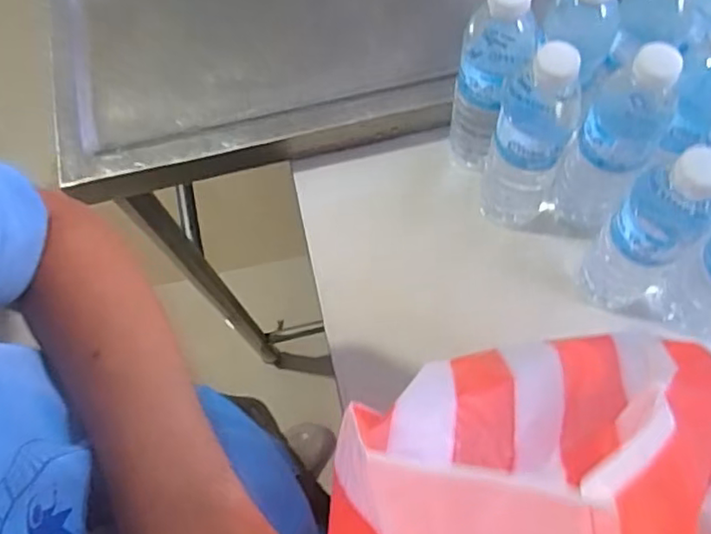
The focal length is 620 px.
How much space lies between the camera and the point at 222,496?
0.257 m

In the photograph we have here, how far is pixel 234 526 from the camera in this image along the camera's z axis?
25.1cm

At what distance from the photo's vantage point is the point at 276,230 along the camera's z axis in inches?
72.66

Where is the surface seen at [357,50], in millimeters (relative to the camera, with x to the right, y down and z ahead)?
(2, -230, 664)

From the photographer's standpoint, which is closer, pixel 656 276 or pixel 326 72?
pixel 656 276

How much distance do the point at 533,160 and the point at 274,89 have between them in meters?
0.284

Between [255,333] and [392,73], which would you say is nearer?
[392,73]

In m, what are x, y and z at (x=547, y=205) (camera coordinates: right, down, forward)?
(0.190, -0.060, 0.603)

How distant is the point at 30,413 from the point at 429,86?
0.473 m

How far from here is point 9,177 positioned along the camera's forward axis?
13.16 inches

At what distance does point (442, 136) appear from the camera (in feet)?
2.127

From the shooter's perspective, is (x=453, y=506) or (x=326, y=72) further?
(x=326, y=72)

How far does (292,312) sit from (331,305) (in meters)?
0.885

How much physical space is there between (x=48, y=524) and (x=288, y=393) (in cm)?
118.1

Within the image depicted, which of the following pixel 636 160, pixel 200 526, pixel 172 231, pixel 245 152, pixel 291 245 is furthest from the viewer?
pixel 291 245

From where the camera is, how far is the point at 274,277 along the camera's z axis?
151.6 centimetres

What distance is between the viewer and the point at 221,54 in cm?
67.5

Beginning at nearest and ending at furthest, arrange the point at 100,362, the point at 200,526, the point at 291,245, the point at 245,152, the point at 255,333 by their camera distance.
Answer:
the point at 200,526
the point at 100,362
the point at 245,152
the point at 255,333
the point at 291,245

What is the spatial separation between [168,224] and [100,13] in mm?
245

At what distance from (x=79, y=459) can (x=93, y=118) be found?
457mm

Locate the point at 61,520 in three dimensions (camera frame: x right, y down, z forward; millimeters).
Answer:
(-118, 102, 260)

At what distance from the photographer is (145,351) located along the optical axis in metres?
0.310

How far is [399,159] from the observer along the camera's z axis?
2.119 feet
